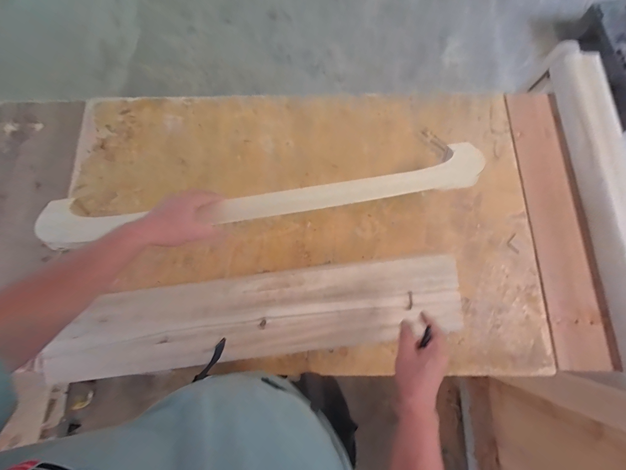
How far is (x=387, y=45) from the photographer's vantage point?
1.643 metres

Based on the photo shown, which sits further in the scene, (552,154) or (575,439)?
(575,439)

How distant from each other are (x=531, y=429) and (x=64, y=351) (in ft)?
4.678

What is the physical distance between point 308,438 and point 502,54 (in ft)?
7.180

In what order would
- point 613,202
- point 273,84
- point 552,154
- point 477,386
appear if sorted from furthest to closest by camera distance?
point 273,84 > point 477,386 > point 552,154 > point 613,202

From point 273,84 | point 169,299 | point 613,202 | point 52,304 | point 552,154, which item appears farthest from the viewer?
point 273,84

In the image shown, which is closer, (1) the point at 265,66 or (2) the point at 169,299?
(2) the point at 169,299

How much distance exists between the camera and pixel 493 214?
0.684 metres

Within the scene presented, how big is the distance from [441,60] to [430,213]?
1.459 meters

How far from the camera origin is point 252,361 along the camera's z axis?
60.2 centimetres

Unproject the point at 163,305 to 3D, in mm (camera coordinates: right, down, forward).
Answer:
(-317, 150, 573)

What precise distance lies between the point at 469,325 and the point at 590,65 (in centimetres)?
75.2

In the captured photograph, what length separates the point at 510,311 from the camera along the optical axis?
630 mm

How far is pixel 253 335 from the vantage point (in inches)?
22.88

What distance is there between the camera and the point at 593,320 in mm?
615

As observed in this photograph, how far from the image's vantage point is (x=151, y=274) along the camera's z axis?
65.7cm

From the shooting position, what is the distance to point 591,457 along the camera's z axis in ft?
2.541

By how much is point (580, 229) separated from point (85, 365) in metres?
1.175

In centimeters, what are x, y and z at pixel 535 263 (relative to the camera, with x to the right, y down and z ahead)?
(53.9, 6.9, 65.2)

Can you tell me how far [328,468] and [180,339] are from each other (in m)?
0.414

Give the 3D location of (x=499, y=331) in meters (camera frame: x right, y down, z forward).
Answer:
(0.430, 0.223, 0.621)

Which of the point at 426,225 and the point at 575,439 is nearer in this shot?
the point at 426,225

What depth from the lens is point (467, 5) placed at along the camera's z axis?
1688 millimetres
